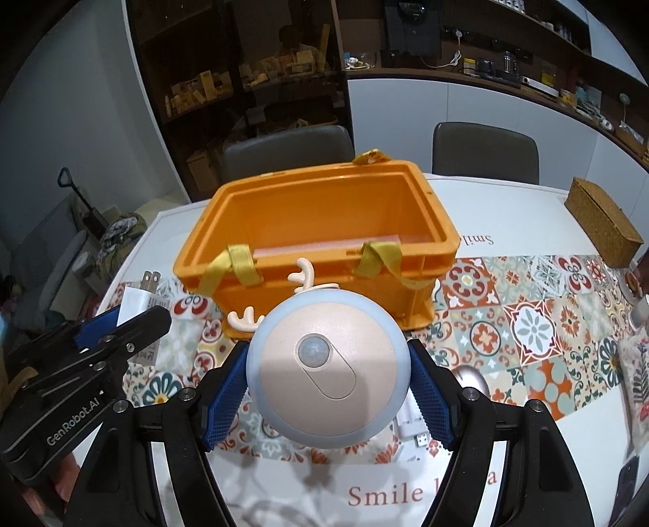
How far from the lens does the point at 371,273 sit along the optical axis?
21.6 cm

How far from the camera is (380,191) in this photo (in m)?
0.350

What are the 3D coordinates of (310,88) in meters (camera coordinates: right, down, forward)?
(-0.101, -1.088, 1.122)

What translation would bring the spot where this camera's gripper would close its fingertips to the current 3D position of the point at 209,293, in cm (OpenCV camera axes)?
(-12.6, -2.1, 11.5)

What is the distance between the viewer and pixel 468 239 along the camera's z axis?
40.9 centimetres

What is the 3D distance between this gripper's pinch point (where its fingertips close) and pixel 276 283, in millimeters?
126

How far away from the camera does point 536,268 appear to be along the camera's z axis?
0.342 metres

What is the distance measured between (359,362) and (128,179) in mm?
2005

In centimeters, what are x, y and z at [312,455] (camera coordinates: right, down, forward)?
(-1.8, 19.7, 22.9)

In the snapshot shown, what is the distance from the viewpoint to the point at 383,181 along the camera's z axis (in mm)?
337

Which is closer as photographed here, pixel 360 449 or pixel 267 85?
pixel 360 449

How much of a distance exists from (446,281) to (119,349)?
39.3 cm

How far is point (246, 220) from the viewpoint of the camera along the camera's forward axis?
388 millimetres

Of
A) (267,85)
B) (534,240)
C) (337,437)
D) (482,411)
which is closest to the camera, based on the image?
(482,411)

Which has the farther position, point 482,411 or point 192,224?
point 192,224

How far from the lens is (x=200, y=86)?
758mm

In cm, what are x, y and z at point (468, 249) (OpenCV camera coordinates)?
(24.9, -5.2, 39.3)

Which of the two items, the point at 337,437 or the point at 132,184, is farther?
the point at 132,184

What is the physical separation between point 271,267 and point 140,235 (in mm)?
1290

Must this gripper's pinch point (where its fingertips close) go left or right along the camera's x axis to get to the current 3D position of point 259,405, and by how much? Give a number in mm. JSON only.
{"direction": "left", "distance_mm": 29}

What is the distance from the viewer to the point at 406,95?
0.717 meters

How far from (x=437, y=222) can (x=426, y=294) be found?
8.7cm

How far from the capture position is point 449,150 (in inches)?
20.95

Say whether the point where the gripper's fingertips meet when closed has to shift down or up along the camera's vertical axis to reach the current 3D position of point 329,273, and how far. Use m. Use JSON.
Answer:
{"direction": "up", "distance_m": 0.042}

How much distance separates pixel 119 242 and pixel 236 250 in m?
1.356

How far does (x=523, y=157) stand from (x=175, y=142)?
4.663 ft

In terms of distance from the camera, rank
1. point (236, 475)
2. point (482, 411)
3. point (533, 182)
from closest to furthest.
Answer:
1. point (482, 411)
2. point (236, 475)
3. point (533, 182)
